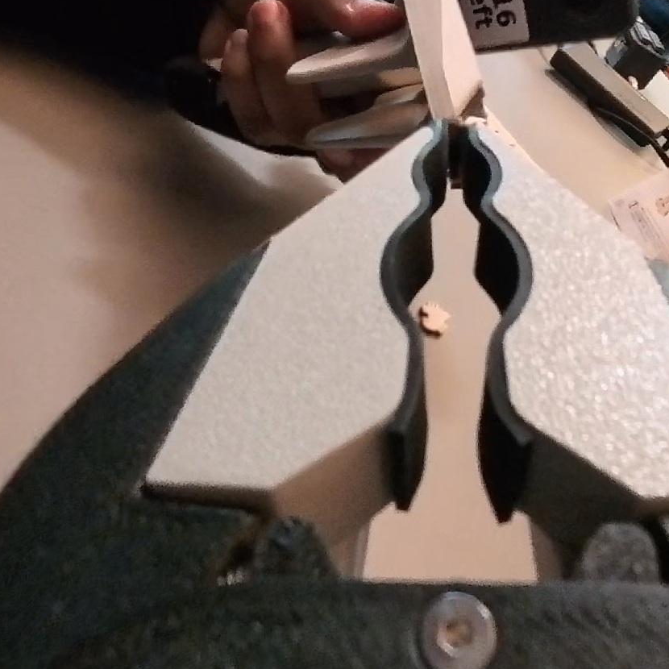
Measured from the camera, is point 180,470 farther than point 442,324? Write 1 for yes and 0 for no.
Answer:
0
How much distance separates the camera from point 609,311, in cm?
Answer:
8.1 cm
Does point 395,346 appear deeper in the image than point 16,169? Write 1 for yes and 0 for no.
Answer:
0
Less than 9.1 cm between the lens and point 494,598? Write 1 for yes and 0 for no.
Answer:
1
